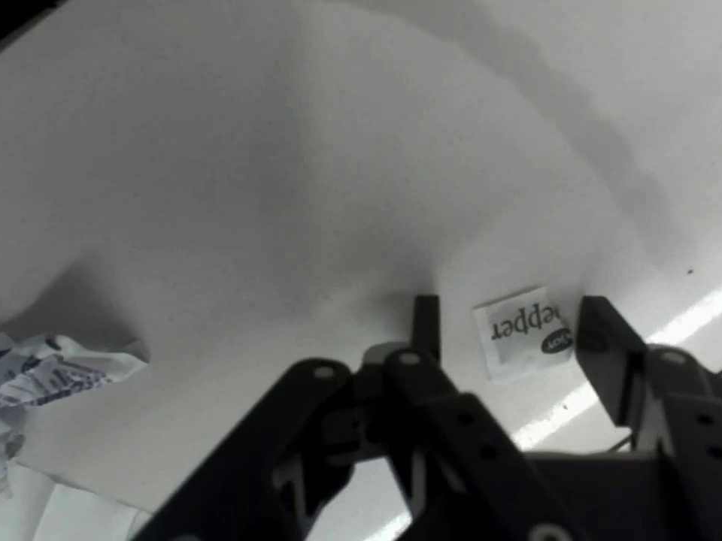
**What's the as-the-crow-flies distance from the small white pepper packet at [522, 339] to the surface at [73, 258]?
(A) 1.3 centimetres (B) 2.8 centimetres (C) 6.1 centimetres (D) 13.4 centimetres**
D

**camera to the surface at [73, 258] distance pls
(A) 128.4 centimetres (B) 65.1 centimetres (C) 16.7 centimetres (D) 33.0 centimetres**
C

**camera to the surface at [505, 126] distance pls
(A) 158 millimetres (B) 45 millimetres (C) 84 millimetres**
A

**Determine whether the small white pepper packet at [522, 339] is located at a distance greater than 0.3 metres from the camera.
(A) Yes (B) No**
B

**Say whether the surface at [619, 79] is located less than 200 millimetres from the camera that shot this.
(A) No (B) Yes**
B

